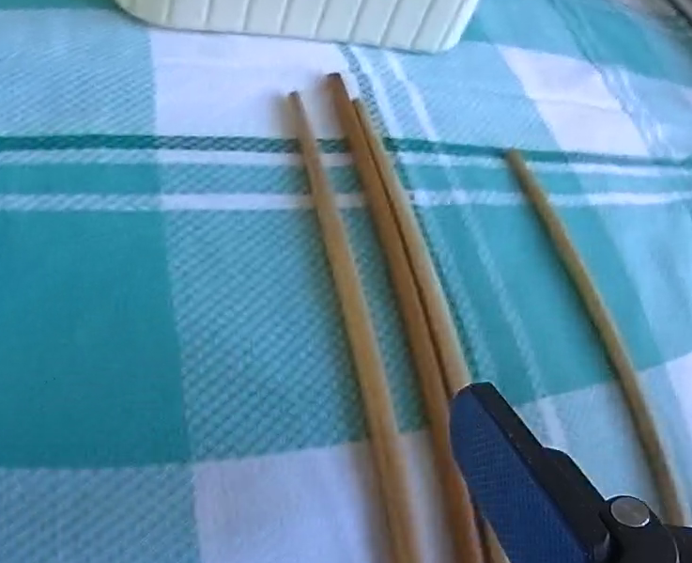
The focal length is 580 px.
From the viewpoint of this photo, pixel <34, 287> is thirteen centimetres away.
The camera sees pixel <54, 2> at a depth of nineteen centimetres.
By my estimate, pixel <9, 34> is seventeen centimetres from the camera.
In this photo, of pixel <576, 28> and pixel <622, 13>, the more distant one is pixel <622, 13>.
The vector from pixel <54, 2> to pixel <622, 13> has a length of forty centimetres.
The straight-line distance between pixel <576, 28> and pixel <616, 179> is fourteen centimetres.
